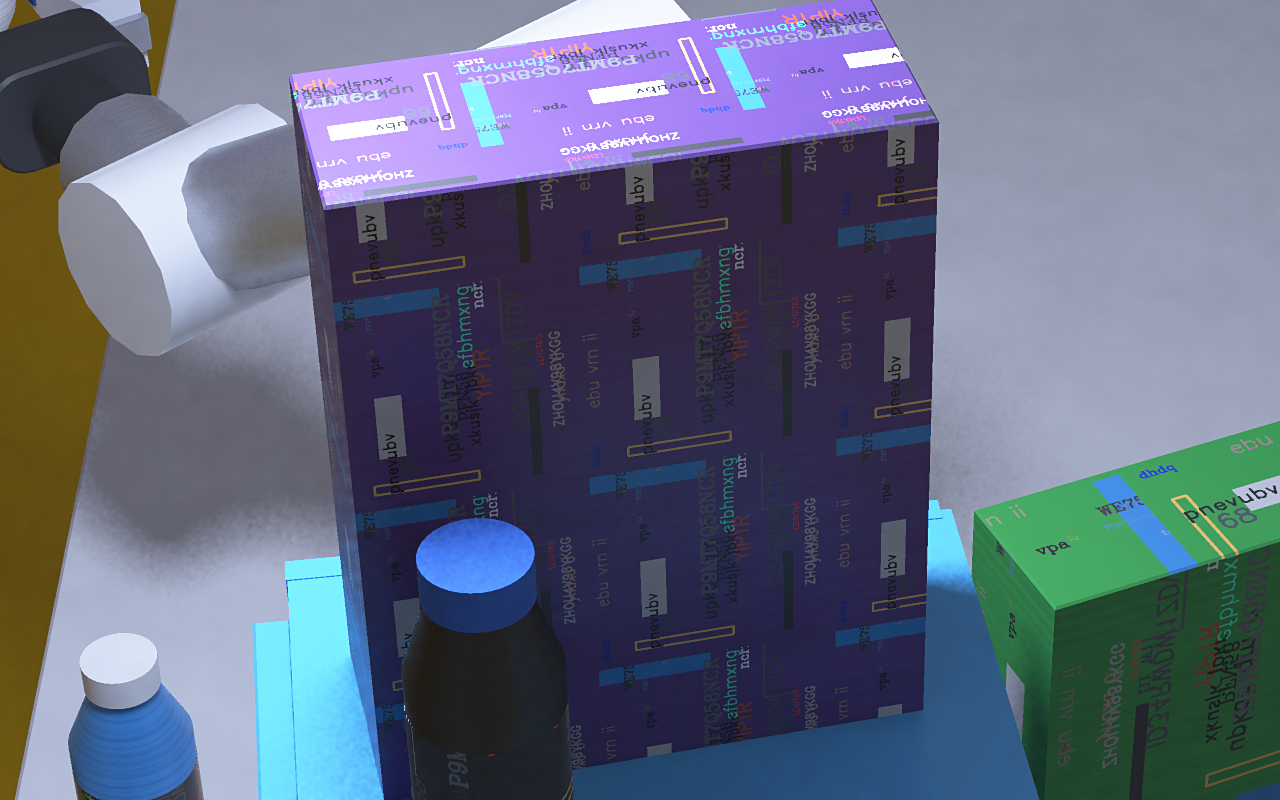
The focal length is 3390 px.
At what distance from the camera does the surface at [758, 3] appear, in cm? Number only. 196.7
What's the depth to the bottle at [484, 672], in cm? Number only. 85.9
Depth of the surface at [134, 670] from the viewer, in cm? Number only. 130.9
